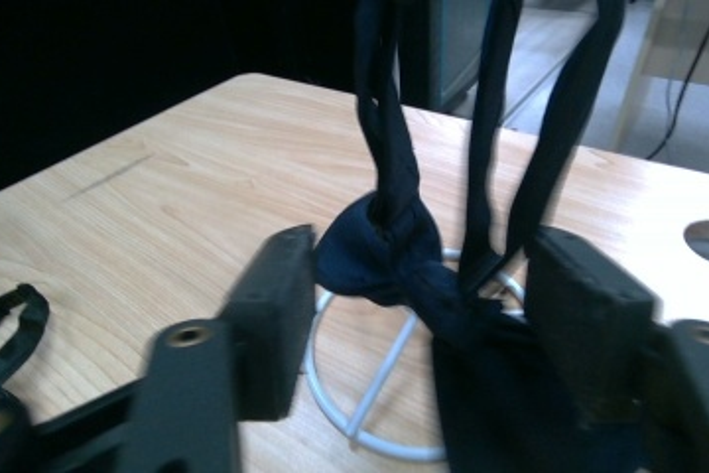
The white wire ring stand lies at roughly twenty centimetres from the camera.
